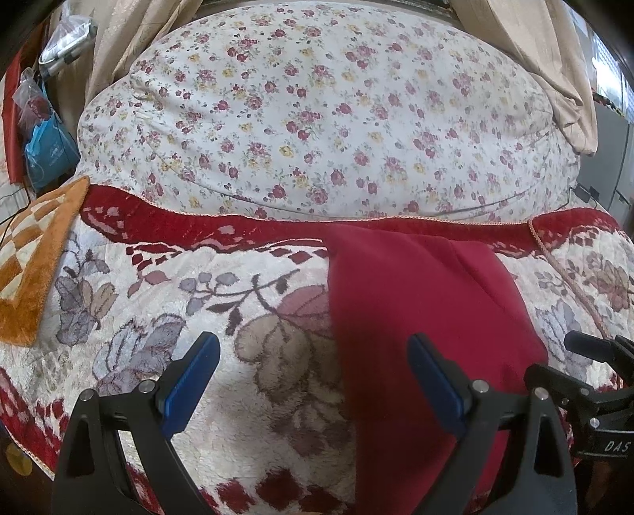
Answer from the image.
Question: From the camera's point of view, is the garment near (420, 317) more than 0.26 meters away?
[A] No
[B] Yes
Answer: A

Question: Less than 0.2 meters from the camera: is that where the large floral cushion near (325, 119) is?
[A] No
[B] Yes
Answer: A

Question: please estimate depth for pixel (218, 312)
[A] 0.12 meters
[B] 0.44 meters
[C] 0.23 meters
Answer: C

